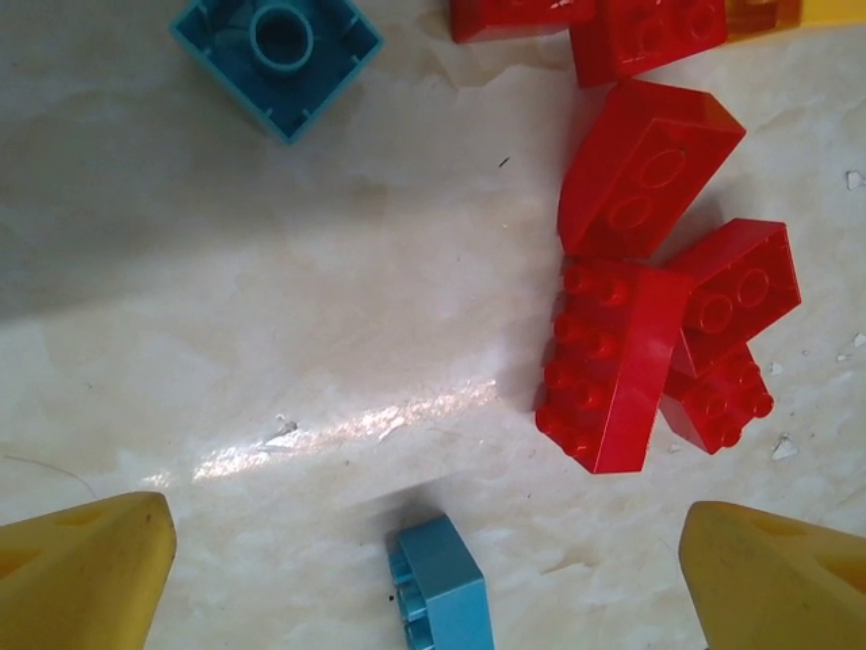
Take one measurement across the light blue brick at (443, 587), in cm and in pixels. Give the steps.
True size ≈ 2.8 cm
Opposite edges: (396, 598), (484, 579)
Apparent size = √((484 − 396)² + (598 − 579)²) = 90 px
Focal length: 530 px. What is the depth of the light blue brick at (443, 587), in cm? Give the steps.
Depth = focal length × true size ÷ apparent size = 530 × 2.8 ÷ 90 = 16.5 cm
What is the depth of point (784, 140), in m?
0.188
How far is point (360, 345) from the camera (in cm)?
16.0
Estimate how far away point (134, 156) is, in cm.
12.8
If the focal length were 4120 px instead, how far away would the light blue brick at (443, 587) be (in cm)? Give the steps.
Depth = focal length × true size ÷ apparent size = 4120 × 2.8 ÷ 90 = 128.2 cm
